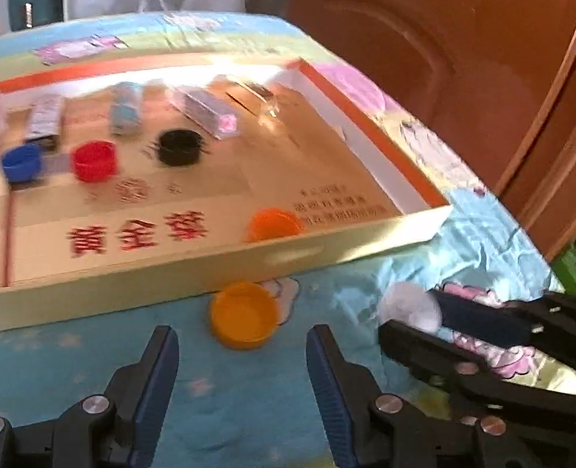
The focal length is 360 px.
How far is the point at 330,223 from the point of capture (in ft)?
0.744

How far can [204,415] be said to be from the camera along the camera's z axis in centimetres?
13.2

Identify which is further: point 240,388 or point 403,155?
point 403,155

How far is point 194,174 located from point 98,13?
77.36 inches

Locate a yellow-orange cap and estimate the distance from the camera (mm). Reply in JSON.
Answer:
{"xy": [244, 314], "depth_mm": 161}

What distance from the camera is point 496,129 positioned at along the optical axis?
21.00 inches

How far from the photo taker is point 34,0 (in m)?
1.047

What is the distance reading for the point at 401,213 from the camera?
0.252m

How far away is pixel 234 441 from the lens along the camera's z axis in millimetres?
128

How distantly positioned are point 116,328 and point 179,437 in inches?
2.25

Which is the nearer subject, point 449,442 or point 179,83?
point 449,442

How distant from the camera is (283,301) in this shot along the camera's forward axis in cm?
17.8

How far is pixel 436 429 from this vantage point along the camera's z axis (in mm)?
74

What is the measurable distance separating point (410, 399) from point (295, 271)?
0.291ft

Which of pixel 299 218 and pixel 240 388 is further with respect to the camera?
pixel 299 218

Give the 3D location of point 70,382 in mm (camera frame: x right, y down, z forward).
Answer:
(-90, 63, 123)

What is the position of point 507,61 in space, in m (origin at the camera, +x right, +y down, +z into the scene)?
(0.373, -0.283, 0.471)

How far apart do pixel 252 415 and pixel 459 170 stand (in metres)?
0.303
